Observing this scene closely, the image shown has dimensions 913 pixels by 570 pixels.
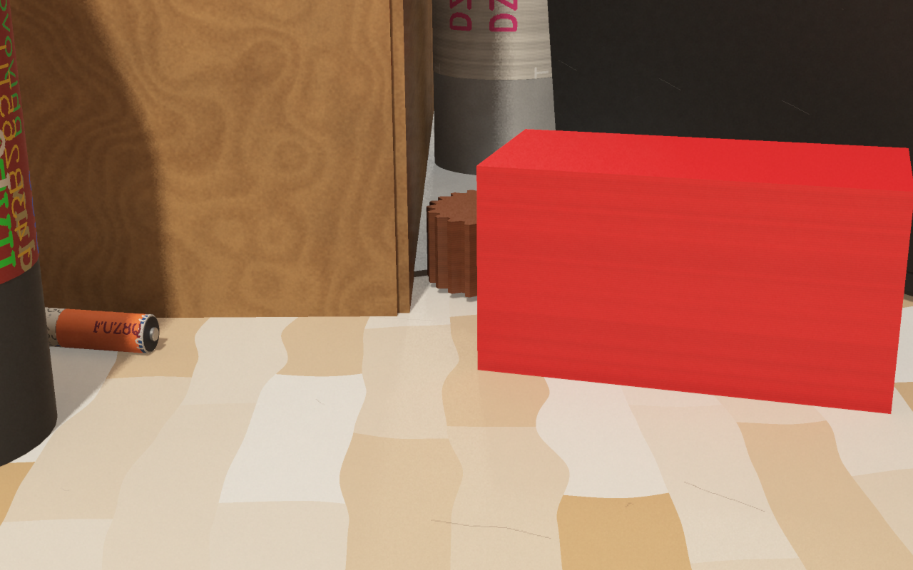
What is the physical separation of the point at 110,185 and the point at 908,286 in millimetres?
232

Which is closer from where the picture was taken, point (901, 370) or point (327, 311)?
point (901, 370)

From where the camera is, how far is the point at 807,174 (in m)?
0.296

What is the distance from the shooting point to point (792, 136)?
391 mm

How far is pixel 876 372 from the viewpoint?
294 millimetres

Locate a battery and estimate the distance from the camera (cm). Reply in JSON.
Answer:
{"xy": [102, 330], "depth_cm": 33.4}

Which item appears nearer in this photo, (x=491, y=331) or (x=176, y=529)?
(x=176, y=529)

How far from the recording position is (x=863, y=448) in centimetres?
27.9

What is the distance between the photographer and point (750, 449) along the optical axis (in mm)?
279

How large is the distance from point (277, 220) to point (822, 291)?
151mm

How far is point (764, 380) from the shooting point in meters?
0.303

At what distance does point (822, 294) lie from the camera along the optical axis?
292 millimetres

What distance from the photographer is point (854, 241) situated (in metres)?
0.287

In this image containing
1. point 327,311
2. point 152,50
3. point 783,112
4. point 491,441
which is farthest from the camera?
point 783,112

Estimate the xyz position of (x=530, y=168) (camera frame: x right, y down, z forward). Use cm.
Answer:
(1.8, -2.8, 30.5)

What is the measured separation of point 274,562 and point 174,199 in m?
0.149

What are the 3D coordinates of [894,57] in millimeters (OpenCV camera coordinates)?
(122, -63, 351)

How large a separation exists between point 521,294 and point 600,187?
3.4cm
